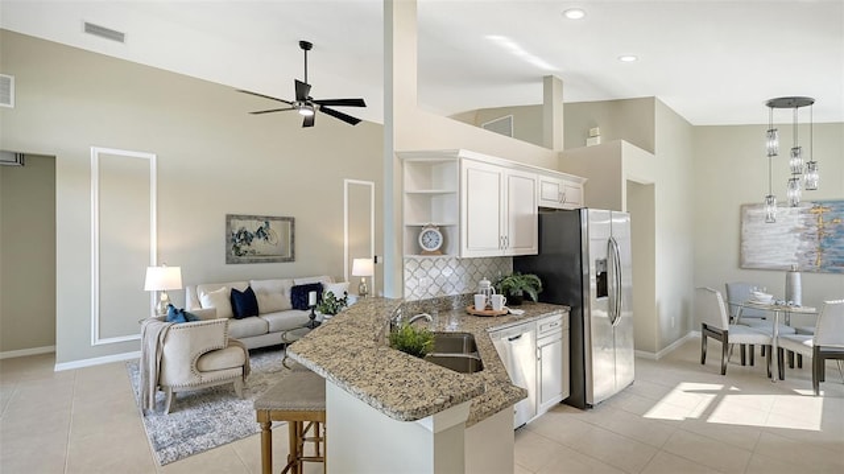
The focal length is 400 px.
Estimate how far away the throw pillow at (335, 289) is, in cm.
567.6
